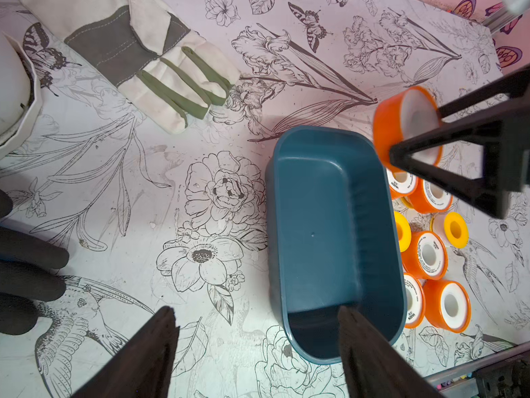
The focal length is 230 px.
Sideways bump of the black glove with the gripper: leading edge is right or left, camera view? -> left
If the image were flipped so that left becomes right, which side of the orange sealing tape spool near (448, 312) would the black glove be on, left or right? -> right
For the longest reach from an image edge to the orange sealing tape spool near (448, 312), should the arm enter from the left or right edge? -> left
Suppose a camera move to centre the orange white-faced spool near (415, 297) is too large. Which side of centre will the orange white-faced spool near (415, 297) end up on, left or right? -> left
